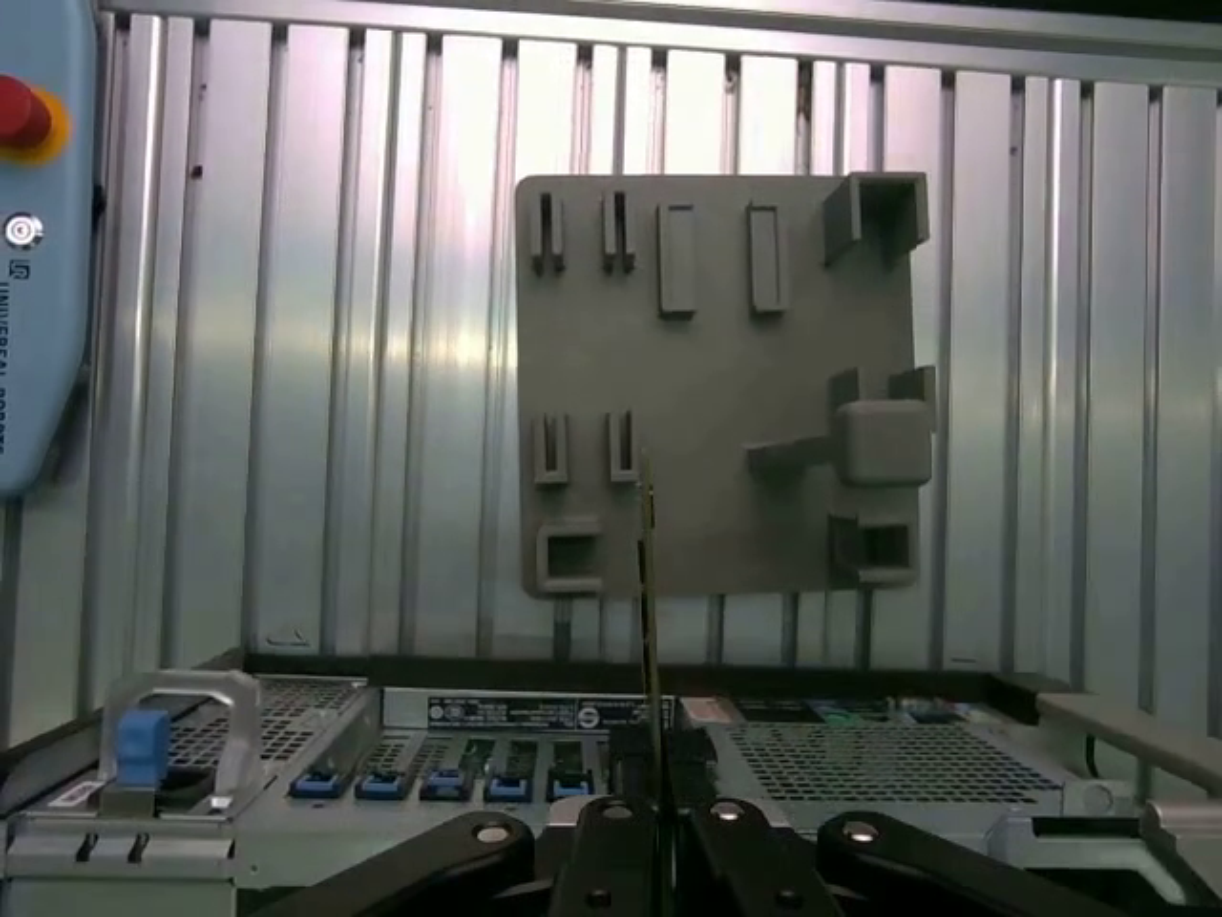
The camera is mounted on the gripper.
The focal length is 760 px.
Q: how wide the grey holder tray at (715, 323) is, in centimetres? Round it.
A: It's about 20cm across.
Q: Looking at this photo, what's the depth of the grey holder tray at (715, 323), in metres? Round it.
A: 0.39m or so.
